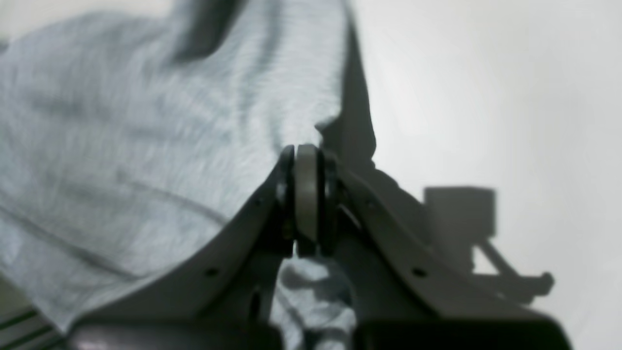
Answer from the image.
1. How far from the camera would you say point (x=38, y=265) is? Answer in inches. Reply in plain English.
Roughly 10.6 inches.
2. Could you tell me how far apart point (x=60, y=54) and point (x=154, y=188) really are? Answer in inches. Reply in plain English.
Somewhere around 6.1 inches.
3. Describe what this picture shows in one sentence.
A dark gripper reaches over a crumpled light blue-grey piece of fabric lying on a pale, plain surface.
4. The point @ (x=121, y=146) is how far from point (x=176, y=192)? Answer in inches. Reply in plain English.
Estimated: 2.7 inches.
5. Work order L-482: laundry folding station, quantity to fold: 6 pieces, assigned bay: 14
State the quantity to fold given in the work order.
The quantity to fold is 6 pieces.
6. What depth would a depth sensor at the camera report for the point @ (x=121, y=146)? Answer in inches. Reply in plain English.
That's 9.6 inches.
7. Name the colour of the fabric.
Light blue-grey
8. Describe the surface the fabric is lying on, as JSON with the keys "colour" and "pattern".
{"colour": "off-white", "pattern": "plain"}
